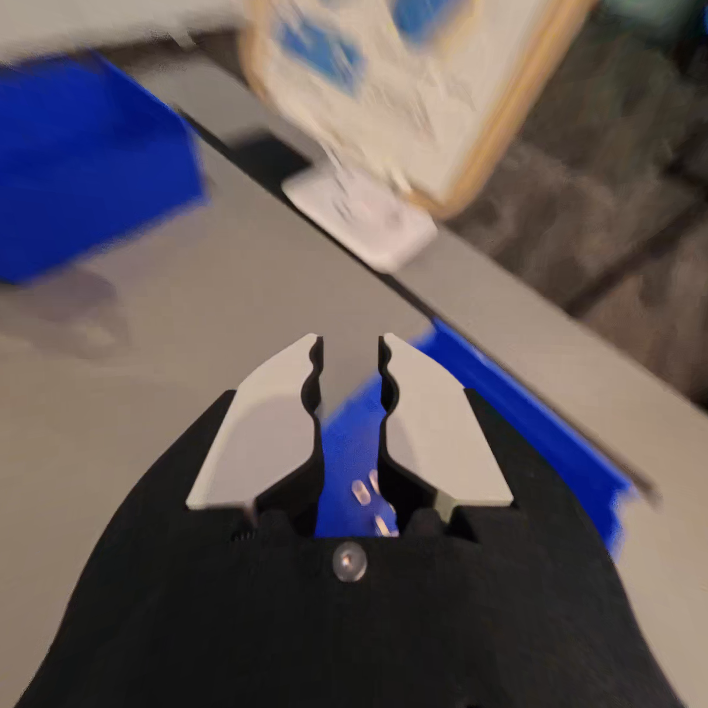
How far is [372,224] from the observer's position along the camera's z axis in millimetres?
495

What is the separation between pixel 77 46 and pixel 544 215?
3.19 meters

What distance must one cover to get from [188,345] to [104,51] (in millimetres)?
3004

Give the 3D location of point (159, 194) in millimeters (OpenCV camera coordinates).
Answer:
(-265, -218, 405)

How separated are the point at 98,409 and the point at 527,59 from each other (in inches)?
20.19

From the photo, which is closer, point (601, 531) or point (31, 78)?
point (601, 531)

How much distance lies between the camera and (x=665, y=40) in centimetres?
403.6

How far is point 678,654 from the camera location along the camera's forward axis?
282mm

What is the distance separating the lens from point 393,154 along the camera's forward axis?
327 millimetres

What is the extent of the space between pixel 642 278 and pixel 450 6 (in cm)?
211.4

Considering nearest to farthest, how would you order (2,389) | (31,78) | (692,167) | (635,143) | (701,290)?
(2,389) < (31,78) < (692,167) < (701,290) < (635,143)

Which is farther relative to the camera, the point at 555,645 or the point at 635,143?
the point at 635,143

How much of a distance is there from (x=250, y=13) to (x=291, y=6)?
6.7cm

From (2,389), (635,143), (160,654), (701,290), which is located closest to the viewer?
(160,654)

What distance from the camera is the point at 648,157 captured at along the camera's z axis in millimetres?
2441

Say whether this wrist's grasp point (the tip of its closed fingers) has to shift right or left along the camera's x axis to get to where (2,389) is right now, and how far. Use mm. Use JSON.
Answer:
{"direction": "left", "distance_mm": 363}

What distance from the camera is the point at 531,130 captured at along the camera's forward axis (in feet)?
7.79

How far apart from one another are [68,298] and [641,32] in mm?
7274

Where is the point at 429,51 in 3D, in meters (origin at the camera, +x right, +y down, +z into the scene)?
(0.070, -0.279, 0.274)

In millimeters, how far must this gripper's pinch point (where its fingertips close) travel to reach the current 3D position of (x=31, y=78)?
601

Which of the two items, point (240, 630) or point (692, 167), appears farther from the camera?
point (692, 167)

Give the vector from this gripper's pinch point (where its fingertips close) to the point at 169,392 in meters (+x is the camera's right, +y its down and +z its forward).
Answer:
(-0.204, 0.049, 0.186)

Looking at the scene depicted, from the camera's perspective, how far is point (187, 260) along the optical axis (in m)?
0.41

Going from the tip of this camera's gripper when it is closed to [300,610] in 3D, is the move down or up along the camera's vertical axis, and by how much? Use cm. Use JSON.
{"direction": "down", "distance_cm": 4.5}

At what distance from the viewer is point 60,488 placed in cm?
27.6

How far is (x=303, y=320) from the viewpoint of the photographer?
1.306ft

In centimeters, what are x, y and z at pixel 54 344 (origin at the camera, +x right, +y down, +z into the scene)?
(-34.0, -1.1, 33.6)
